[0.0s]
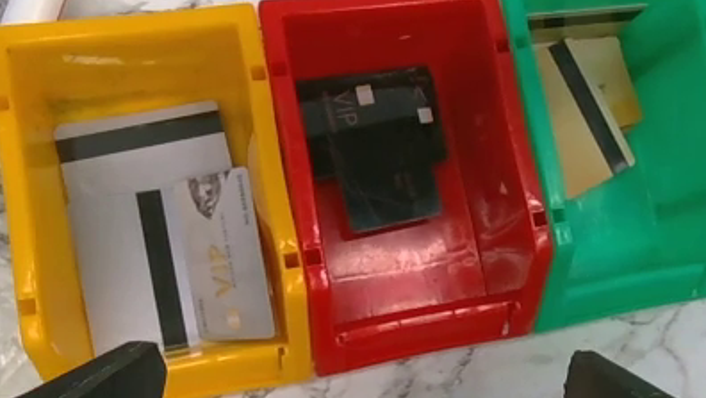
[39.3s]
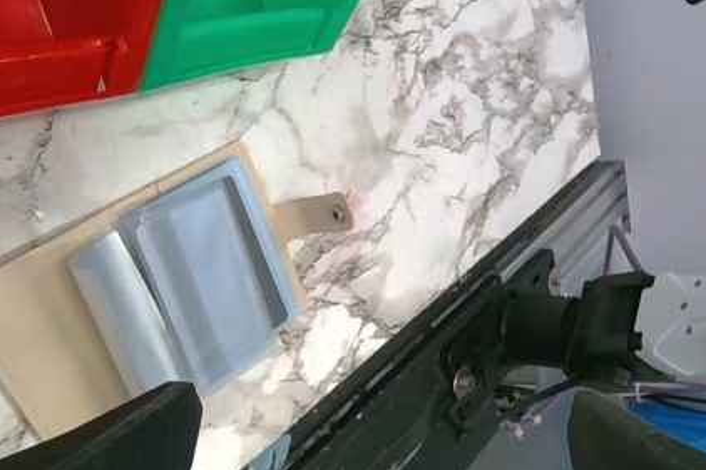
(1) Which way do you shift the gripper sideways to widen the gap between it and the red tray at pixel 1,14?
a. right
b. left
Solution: a.
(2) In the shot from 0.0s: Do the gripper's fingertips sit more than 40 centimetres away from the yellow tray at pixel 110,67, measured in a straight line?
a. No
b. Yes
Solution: a.
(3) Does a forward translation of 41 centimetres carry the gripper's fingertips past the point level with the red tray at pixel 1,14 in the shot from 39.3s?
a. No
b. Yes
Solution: b.
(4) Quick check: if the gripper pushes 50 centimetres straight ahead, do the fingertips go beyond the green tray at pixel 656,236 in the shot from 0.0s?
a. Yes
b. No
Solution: a.
